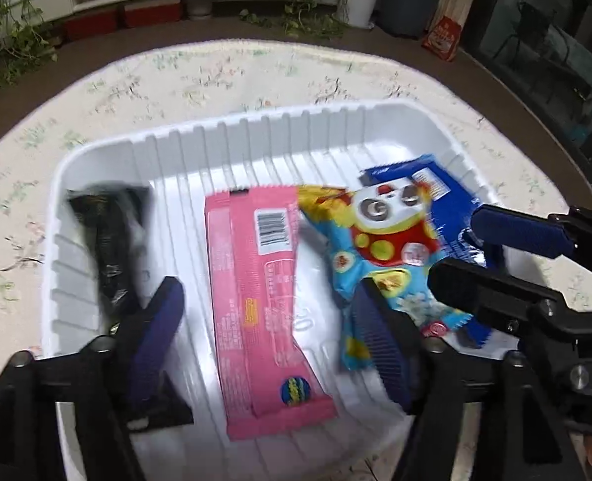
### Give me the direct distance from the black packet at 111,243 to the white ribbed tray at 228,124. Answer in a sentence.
Going straight from the black packet at 111,243 to the white ribbed tray at 228,124 covers 4.2 inches.

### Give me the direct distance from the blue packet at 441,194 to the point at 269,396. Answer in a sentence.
Going straight from the blue packet at 441,194 to the point at 269,396 covers 6.0 inches.

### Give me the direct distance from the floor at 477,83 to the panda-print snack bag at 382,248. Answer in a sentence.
Going straight from the floor at 477,83 to the panda-print snack bag at 382,248 covers 85.6 inches.

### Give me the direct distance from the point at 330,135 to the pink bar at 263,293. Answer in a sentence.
Going straight from the point at 330,135 to the pink bar at 263,293 covers 5.3 inches.

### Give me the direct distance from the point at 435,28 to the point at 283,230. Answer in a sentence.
Going straight from the point at 435,28 to the point at 283,230 covers 91.3 inches.

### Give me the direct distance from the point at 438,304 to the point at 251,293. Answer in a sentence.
Going straight from the point at 438,304 to the point at 251,293 covers 3.6 inches.

